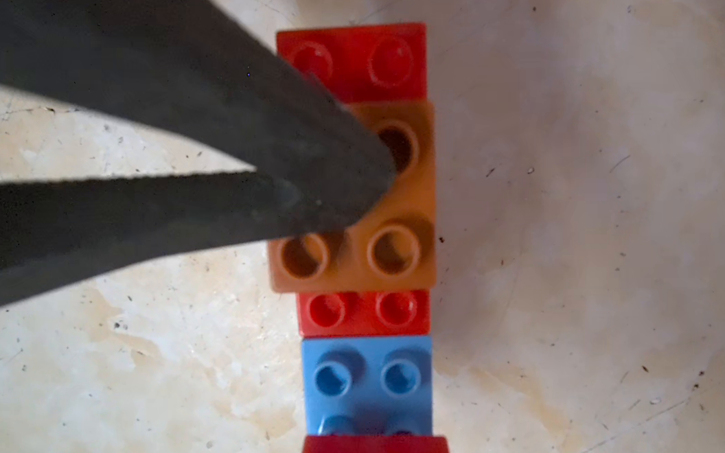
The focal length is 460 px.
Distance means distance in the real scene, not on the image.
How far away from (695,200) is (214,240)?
0.18m

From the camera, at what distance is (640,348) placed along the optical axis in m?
0.18

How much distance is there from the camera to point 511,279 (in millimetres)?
183

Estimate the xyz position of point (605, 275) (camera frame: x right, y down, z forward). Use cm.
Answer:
(9.6, 1.9, 18.1)

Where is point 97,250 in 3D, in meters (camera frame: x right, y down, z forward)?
(-0.037, 0.003, 0.066)

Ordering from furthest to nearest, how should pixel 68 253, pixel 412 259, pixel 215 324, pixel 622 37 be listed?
pixel 215 324 > pixel 622 37 > pixel 412 259 > pixel 68 253

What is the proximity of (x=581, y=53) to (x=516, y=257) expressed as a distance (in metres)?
0.07

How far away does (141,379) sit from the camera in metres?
0.20

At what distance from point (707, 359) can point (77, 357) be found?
0.873ft

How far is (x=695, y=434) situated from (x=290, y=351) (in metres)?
0.17

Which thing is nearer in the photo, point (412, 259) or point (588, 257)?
point (412, 259)

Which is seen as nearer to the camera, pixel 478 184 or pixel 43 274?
pixel 43 274

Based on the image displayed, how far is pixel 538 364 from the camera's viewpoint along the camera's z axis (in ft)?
0.61

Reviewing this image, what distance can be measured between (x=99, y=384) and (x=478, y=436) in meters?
0.17

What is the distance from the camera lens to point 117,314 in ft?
0.64

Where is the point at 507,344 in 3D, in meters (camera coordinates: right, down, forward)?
(0.060, 0.046, 0.187)

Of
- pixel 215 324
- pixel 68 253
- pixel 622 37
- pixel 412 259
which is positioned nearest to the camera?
pixel 68 253

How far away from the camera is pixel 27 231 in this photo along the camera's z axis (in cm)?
6.3

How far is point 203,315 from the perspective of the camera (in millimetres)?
193

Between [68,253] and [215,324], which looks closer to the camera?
[68,253]

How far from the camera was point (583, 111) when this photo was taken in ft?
0.57

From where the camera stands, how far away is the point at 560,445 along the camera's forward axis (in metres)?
0.19

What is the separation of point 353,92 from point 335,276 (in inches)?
1.46
